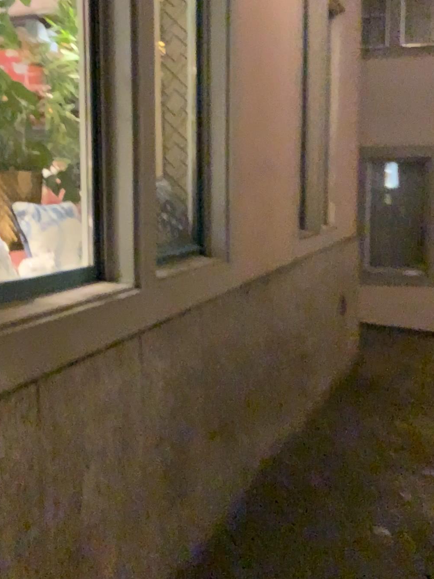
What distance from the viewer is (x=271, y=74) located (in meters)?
3.89

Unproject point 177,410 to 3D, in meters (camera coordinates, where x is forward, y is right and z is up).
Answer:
(2.68, -0.15, -0.46)

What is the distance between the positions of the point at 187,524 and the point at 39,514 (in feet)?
3.78

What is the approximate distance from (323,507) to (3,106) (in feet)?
8.39

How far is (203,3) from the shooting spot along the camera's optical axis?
3.20 metres

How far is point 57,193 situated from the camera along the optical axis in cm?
286

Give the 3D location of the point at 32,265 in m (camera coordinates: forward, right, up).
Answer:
(2.15, -0.58, 0.08)

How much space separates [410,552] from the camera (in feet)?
10.6

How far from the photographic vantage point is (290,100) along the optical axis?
441 centimetres

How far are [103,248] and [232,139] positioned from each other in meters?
1.24

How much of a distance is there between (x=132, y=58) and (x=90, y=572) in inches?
63.6

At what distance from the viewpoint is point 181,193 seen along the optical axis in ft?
10.4

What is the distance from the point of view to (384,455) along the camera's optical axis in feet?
15.2

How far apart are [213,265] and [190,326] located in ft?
1.32

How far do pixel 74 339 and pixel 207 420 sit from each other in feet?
3.93

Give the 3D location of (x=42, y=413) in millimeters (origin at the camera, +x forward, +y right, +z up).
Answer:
(1757, -444, -315)

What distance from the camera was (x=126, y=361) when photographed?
2.24 meters

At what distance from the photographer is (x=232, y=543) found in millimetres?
3183
